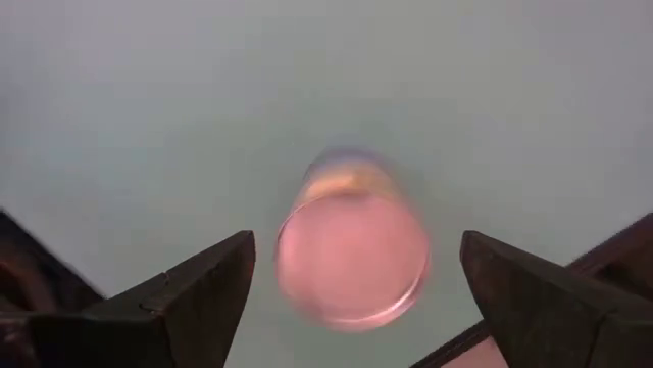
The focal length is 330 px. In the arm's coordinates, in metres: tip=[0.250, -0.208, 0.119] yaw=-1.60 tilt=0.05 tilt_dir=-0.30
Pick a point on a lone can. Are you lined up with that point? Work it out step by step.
Lone can: pixel (351, 255)
Going straight down, the gripper lands at: (356, 228)
Offset right in the picture ≈ -0.002 m
Offset up in the picture ≈ -0.011 m
Picture right, in the arm's axes = (cos(yaw), sin(yaw)) = (cos(-1.60), sin(-1.60)) = (-0.029, -1.000)
Picture up, in the arm's axes = (-sin(yaw), cos(yaw)) = (1.000, -0.029)
Move = offset right · picture right + offset up · picture up = -0.002 · (-0.029, -1.000) + (-0.011) · (1.000, -0.029) = (-0.011, 0.002) m
Target = tip + move = (0.250, -0.208) + (-0.011, 0.002) = (0.239, -0.206) m
Distance to move = √((-0.011)² + 0.002²) = 0.011 m
Lined up (within 0.02 m)? 0.011 < 0.02, so yes
